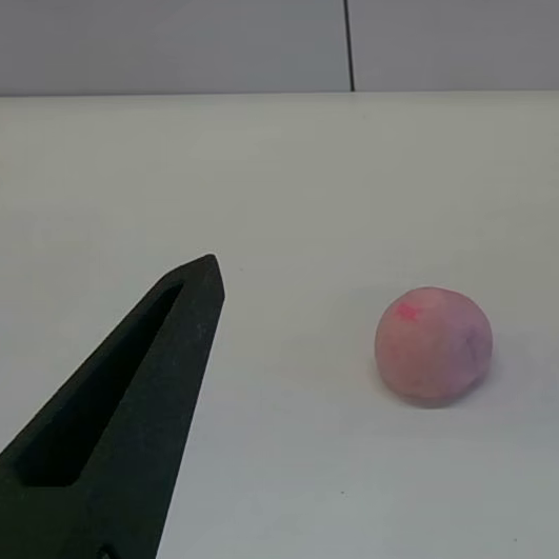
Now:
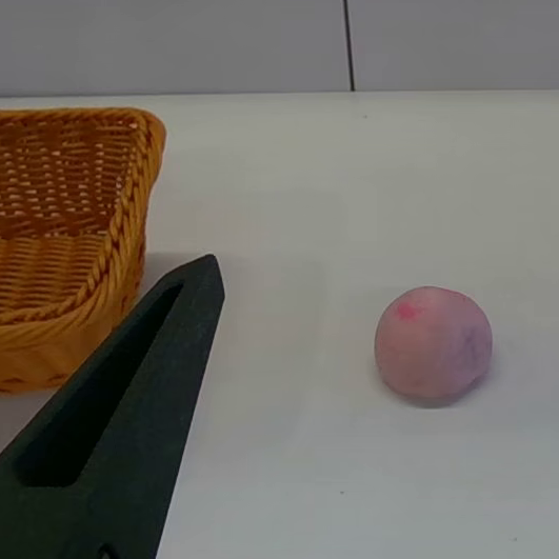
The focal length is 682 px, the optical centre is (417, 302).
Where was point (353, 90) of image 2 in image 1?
[352, 90]
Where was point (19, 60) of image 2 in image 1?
[18, 60]
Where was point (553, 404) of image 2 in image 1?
[552, 405]
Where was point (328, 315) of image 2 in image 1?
[328, 315]
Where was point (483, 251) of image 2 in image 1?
[483, 251]
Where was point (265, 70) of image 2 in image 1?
[265, 70]
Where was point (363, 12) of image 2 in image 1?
[363, 12]
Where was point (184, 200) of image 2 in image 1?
[183, 200]
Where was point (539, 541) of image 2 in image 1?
[539, 541]
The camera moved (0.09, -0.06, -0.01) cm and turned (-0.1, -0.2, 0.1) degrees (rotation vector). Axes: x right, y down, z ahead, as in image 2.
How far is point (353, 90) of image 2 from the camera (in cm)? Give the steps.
Match in image 1: (352, 90)
Lens distortion: small
Corrected for the turn = (352, 90) rotated by (0.1, 0.2, -0.1) degrees = (354, 89)
Parallax in x = 354 − 353 = 1 px, too small to triangulate
Depth ≈ 67.5 cm
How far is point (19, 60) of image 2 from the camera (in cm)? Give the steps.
Match in image 1: (18, 60)
Lens distortion: small
Corrected for the turn = (18, 60) rotated by (0.1, 0.2, -0.1) degrees = (21, 60)
Parallax in x = 21 − 19 = 2 px, too small to triangulate
Depth ≈ 66.2 cm
